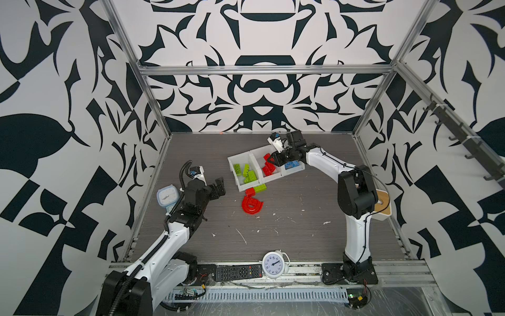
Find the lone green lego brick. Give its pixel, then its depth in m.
(237, 166), 1.044 m
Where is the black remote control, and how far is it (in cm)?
(222, 273), 74.2 cm
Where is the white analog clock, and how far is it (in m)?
(275, 263), 0.756 m
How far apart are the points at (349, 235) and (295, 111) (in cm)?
74.5
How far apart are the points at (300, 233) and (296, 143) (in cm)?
39.2
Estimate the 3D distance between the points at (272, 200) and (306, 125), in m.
0.555
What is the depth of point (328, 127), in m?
1.270
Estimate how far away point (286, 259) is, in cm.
79.1
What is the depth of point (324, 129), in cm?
129.1
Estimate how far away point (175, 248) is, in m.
0.534
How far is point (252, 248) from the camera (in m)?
0.826
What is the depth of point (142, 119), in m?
1.037
